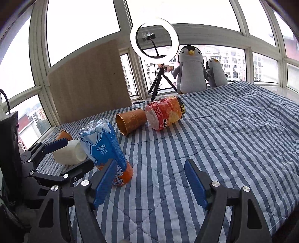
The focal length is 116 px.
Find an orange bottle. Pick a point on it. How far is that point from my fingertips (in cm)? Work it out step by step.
Where the fingertips would meet: pixel (150, 161), depth: about 12.9 cm
Orange bottle: pixel (164, 114), depth: about 30.4 cm
Ahead = object depth - fingertip depth = 30.4 - 12.9 = 17.5 cm
Right of the fingertips: about 3.8 cm
Down from the fingertips: about -7.7 cm
Distance = sqrt(ahead^2 + right^2 + down^2) = sqrt(17.5^2 + 3.8^2 + (-7.7)^2) = 19.5 cm
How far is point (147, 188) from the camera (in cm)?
18.9
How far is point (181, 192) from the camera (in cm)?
16.6
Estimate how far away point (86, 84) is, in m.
0.561
